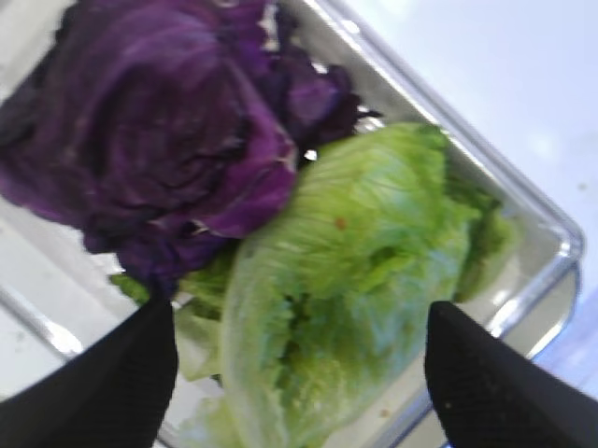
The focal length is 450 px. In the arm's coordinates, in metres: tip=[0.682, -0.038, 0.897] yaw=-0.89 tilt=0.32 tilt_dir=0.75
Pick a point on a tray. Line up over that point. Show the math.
Tray: at (57, 288)
Spot straight below the gripper: (302, 301)
Offset right in the picture ≈ -0.102 m
Offset up in the picture ≈ -0.005 m (as if seen from straight overhead; perspective puts the point's pixel above the landing spot)
Picture right, in the arm's axes = (cos(yaw), sin(yaw)) = (cos(-0.89), sin(-0.89)) = (0.629, -0.777)
Picture up, in the arm's axes = (-sin(yaw), cos(yaw)) = (0.777, 0.629)
Move = offset right × picture right + offset up × picture up = -0.102 × (0.629, -0.777) + (-0.005) × (0.777, 0.629) = (-0.068, 0.076) m
Target = tip + move = (0.682, -0.038) + (-0.068, 0.076) = (0.614, 0.038) m
Distance to move = √((-0.068)² + 0.076²) = 0.102 m
Already lined up (within 0.02 m)? 0.102 ≥ 0.02, so no
